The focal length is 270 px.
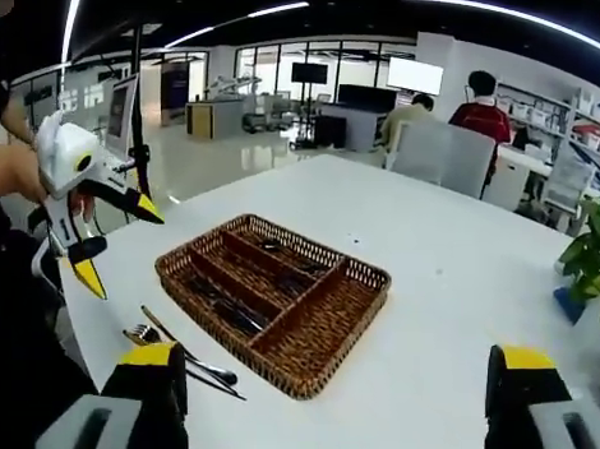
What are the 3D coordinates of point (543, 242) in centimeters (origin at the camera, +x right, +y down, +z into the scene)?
(87.3, 6.5, 67.9)

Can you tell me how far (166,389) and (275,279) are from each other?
1.347ft

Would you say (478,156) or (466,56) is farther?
(466,56)

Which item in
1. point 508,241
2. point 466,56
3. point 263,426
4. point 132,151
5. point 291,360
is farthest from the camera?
point 466,56

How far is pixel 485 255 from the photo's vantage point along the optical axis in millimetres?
624

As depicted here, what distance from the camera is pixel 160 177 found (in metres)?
3.252

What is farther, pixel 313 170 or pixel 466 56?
pixel 466 56

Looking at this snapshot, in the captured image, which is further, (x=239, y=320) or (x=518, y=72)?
(x=518, y=72)

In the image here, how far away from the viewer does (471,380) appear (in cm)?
29.2

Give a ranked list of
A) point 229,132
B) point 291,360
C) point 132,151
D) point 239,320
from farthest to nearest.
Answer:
point 229,132 > point 132,151 > point 239,320 > point 291,360

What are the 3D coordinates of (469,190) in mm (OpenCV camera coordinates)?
(728, -152, 998)

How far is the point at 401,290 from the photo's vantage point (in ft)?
1.615

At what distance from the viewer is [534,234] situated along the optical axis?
732mm

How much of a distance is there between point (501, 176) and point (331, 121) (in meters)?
3.044

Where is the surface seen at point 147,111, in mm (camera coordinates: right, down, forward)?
(-3972, -2843, 5654)

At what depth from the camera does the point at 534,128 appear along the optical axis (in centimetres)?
299.6

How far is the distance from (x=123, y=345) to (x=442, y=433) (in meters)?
0.472

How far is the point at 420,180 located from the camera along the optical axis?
1153 mm

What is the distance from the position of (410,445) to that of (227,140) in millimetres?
5319

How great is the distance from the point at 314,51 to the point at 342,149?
290.2 cm

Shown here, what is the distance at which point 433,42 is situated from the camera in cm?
372.5

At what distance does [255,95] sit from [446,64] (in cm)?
397.5

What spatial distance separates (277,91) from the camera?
19.155 feet
